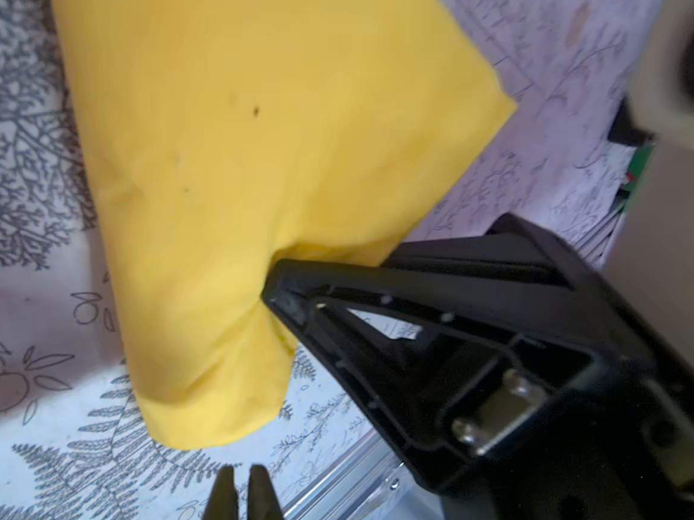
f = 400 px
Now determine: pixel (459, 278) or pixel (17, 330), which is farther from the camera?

Pixel (459, 278)

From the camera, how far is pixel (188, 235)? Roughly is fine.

81 mm

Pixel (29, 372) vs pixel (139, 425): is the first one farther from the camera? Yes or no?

No

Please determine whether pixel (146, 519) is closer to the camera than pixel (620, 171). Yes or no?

Yes

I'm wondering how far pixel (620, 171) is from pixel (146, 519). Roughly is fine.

517 mm

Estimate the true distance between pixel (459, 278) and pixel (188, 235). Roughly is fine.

73 mm

